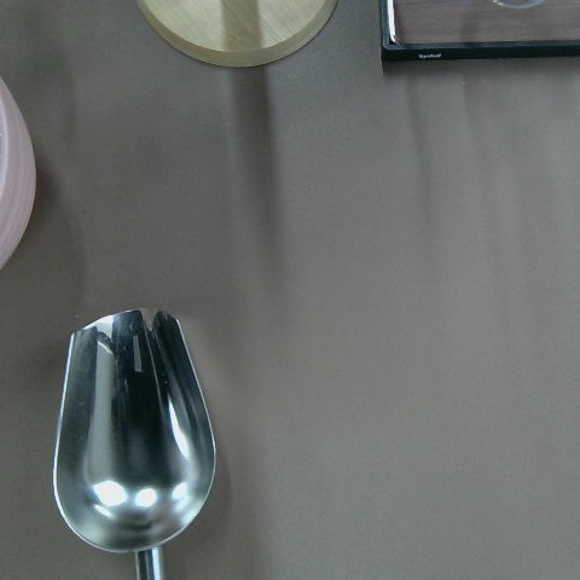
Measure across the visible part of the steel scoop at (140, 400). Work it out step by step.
Real size ~ 14.3 cm
Endpoints: (125, 551), (149, 314)
Size in pixels = sqrt((149 - 125)**2 + (551 - 314)**2) = 238 px
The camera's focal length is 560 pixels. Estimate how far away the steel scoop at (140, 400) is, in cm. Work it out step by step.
Depth = focal length * real size / size in pixels = 560 * 14.3 / 238 = 33.6 cm
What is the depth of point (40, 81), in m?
0.387
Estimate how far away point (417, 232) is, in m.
0.393
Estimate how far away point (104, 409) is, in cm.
34.8
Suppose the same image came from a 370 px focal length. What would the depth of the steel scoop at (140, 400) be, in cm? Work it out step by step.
Depth = focal length * real size / size in pixels = 370 * 14.3 / 238 = 22.2 cm
